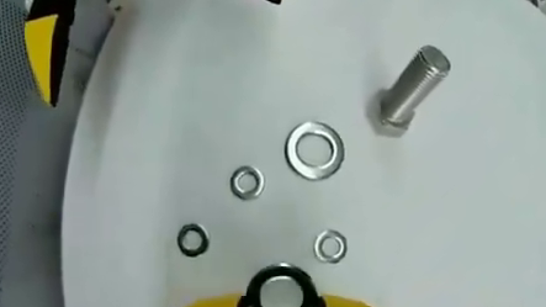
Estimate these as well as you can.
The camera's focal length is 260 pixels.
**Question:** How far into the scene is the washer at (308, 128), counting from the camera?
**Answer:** 16.0 cm, roughly.

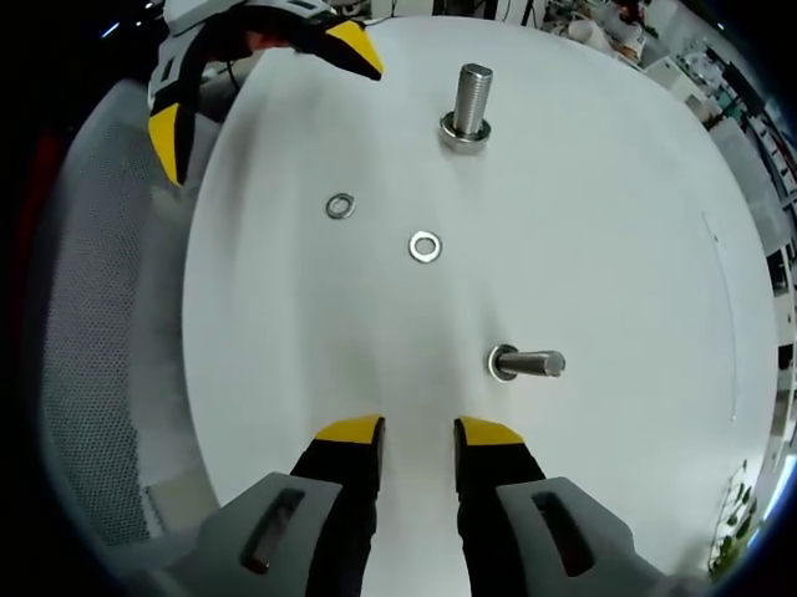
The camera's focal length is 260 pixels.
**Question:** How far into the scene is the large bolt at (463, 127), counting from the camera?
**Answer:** 14.5 cm, roughly.

